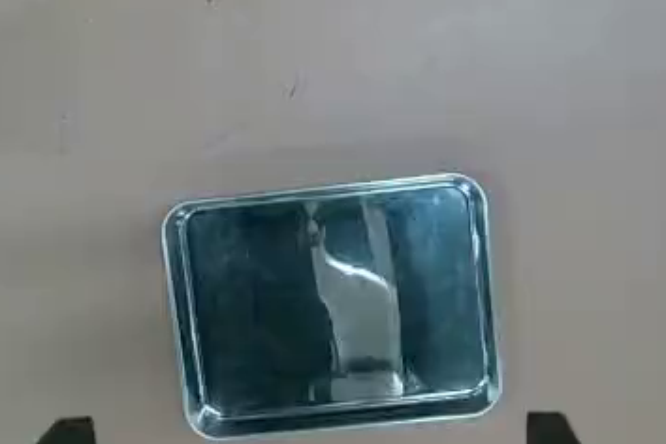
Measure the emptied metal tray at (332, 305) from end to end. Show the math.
Real size ≈ 26.5 cm
Endpoints: (174, 321), (490, 292)
Size in the image = sqrt((490 - 174)^2 + (321 - 292)^2) = 317 px
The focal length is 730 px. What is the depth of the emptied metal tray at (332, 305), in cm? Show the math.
Depth = focal length * real size / size in the image = 730 * 26.5 / 317 = 61.0 cm
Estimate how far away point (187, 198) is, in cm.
60.8
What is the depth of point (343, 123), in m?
0.601
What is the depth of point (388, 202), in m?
0.598
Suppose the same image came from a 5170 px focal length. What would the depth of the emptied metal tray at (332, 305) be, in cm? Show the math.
Depth = focal length * real size / size in the image = 5170 * 26.5 / 317 = 432.2 cm
